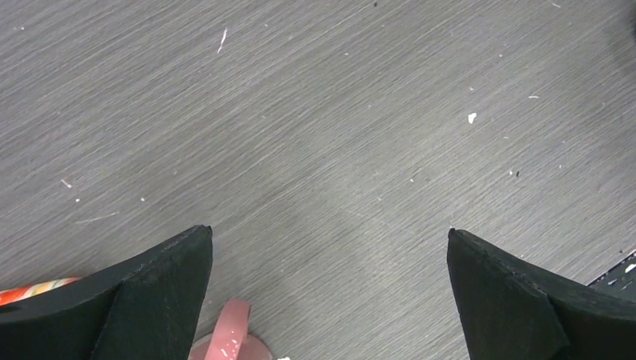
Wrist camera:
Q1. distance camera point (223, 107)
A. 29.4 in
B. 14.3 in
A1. B

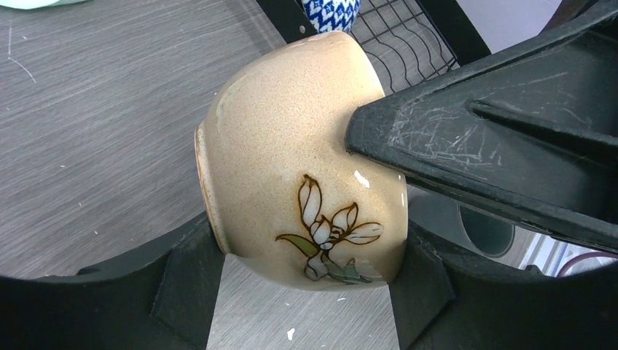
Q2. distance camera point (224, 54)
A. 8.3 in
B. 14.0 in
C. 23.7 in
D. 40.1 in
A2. B

